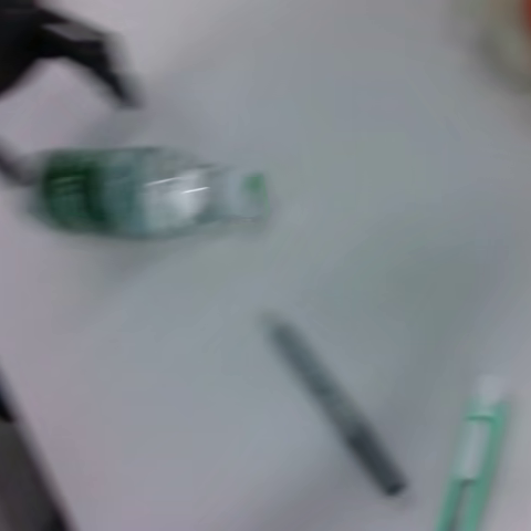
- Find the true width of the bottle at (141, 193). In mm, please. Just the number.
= 57
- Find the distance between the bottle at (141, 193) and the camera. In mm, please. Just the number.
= 421
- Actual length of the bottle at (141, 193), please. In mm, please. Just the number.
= 145
